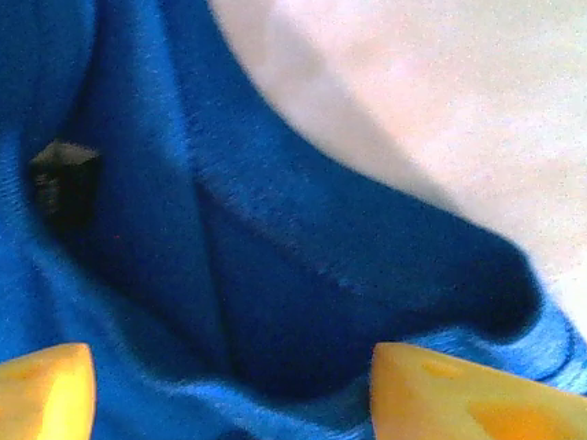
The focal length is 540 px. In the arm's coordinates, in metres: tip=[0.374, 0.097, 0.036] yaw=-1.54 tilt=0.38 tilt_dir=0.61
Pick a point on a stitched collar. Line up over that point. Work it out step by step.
Stitched collar: pixel (257, 230)
Where the gripper would land: (254, 318)
Offset right in the image ≈ 0.000 m
Offset up in the image ≈ 0.019 m
Image right, in the arm's axes = (cos(yaw), sin(yaw)) = (cos(-1.54), sin(-1.54)) = (0.031, -1.000)
Image up, in the arm's axes = (-sin(yaw), cos(yaw)) = (1.000, 0.031)
Move = offset right · image right + offset up · image up = 0.000 · (0.031, -1.000) + 0.019 · (1.000, 0.031) = (0.019, 0.001) m
Goal = tip + move = (0.374, 0.097) + (0.019, 0.001) = (0.393, 0.098) m
Distance to move = √(0.019² + 0.001²) = 0.019 m
Lined up before moving (within 0.02 m)? 0.019 < 0.02, so yes
